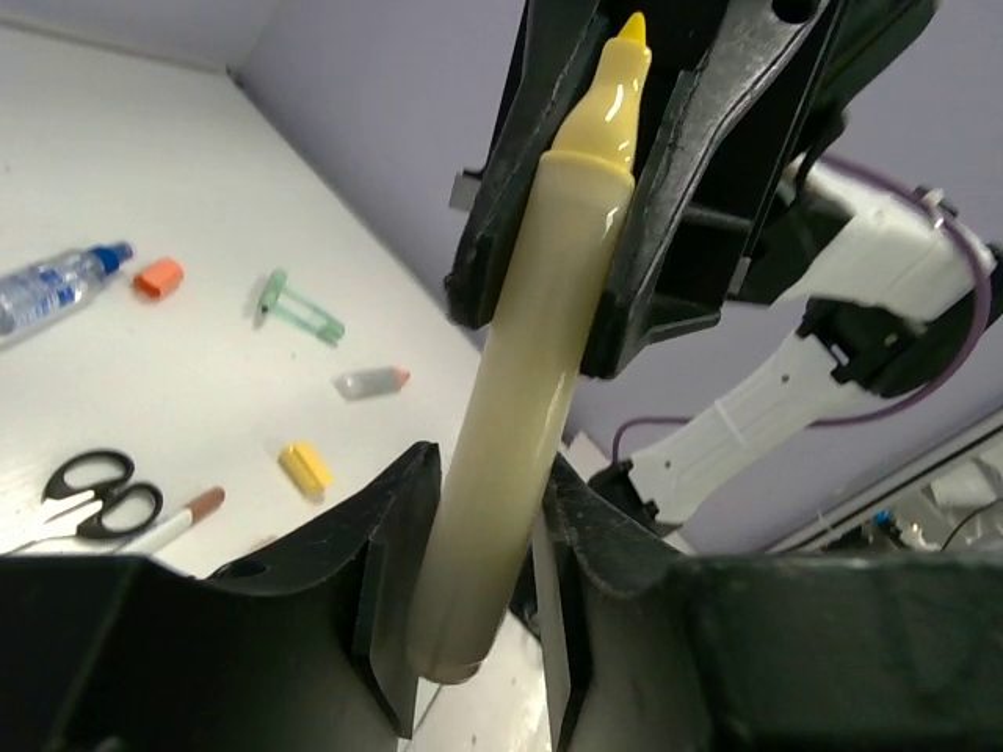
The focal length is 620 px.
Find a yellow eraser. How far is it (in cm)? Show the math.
Position in the image: (301, 461)
Opposite edges: (288, 445), (324, 492)
Size in pixels = sqrt((324 - 288)**2 + (492 - 445)**2) = 59 px
Physical size ~ 4.6 cm
Depth = focal length * physical size / size in pixels = 620 * 4.6 / 59 = 48.3 cm
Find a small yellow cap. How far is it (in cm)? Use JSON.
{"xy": [632, 32], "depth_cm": 9.2}
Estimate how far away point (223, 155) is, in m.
0.692
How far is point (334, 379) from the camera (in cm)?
58.3
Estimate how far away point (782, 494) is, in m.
0.831
